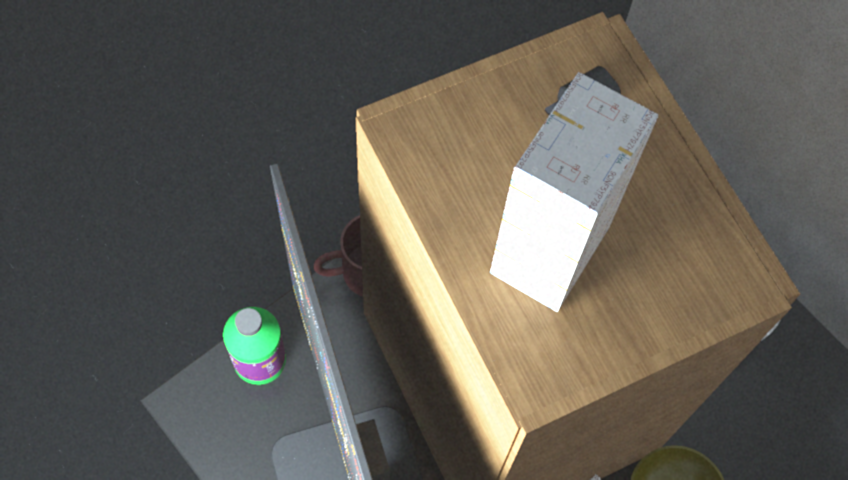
In this picture, how far from the camera is the bottle at pixel (255, 345)?
(A) 1.36 m
(B) 0.89 m
A
I'm trying to tell which is farther from the camera, the box at pixel (569, 189) or the point at (398, 428).
(A) the box at pixel (569, 189)
(B) the point at (398, 428)
B
The point at (454, 471) and the point at (56, 332): which of them is farther from the lens?
(A) the point at (56, 332)
(B) the point at (454, 471)
A
How far does the point at (678, 459) lie from the point of view of this shot?
(A) 0.59 m
(B) 1.42 m
(C) 0.38 m
(D) 0.92 m
B
which one is more distant the point at (665, 143) or the point at (253, 54)
(A) the point at (253, 54)
(B) the point at (665, 143)
A
Estimate the distance between the camera and the point at (394, 456).
(A) 1.42 m
(B) 4.41 m
(C) 2.50 m
A
How far from the bottle at pixel (255, 345) is the box at pixel (569, 189)?
(A) 0.43 m
(B) 0.66 m
B
